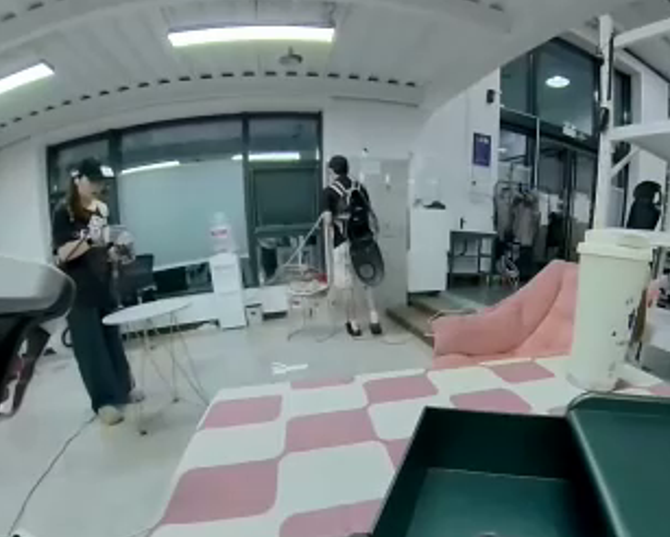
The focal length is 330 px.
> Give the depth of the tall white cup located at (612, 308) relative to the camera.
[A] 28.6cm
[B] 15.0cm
A
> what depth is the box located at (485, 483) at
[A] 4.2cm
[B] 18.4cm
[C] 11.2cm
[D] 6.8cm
B
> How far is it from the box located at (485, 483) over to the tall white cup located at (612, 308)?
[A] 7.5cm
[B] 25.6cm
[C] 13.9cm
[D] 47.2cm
B
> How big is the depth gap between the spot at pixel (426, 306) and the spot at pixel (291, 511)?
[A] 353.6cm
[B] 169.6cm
A
